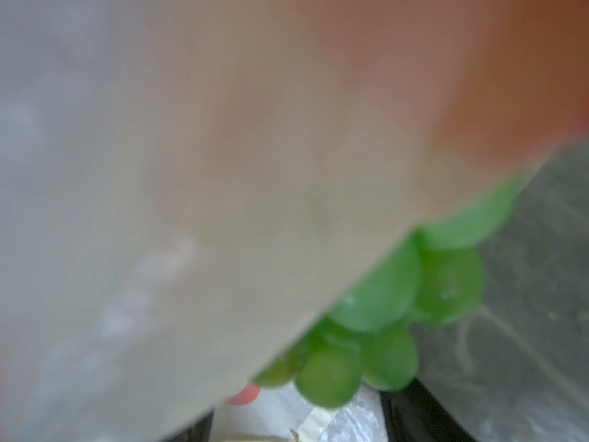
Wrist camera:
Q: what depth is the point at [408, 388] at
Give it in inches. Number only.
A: 2.8
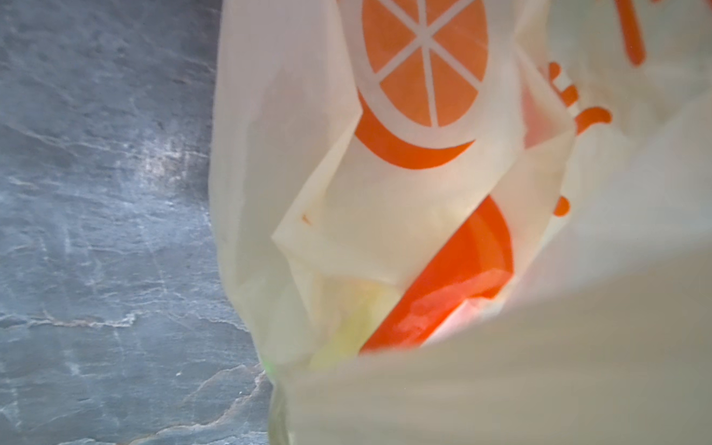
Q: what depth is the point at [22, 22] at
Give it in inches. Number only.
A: 2.8
